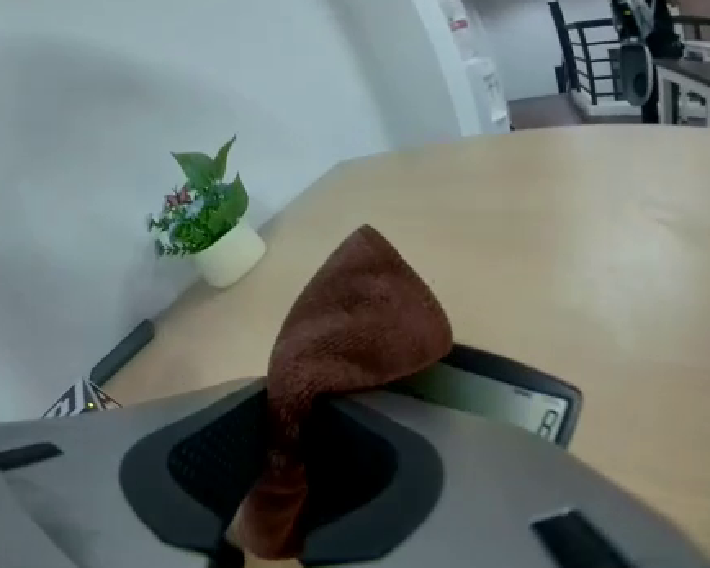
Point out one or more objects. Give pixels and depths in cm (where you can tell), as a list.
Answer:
- table (619,241)
- little plant (205,218): 32.0 cm
- calculator (506,396)
- cloth (357,308): 10.1 cm

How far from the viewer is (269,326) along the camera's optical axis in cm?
28.2

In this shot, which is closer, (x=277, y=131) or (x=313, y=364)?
(x=313, y=364)

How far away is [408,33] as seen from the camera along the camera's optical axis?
70.1 cm

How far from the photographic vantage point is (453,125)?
3.052 feet

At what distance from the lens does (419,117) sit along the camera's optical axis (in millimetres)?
954

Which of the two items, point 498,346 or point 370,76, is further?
point 370,76

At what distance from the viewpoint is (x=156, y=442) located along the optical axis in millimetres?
48

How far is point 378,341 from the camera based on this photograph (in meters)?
0.098

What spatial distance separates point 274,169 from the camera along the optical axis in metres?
0.558

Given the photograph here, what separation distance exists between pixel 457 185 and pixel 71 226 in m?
0.658

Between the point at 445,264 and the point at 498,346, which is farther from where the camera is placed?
the point at 445,264

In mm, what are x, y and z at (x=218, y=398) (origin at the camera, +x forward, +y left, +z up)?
(77, 47, -43)

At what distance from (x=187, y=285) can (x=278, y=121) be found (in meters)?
0.479

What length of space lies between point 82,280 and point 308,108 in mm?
724

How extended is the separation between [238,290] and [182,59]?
1.731ft

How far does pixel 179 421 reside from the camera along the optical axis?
0.058 metres

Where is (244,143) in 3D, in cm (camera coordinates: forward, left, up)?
(48.0, 24.8, 33.2)
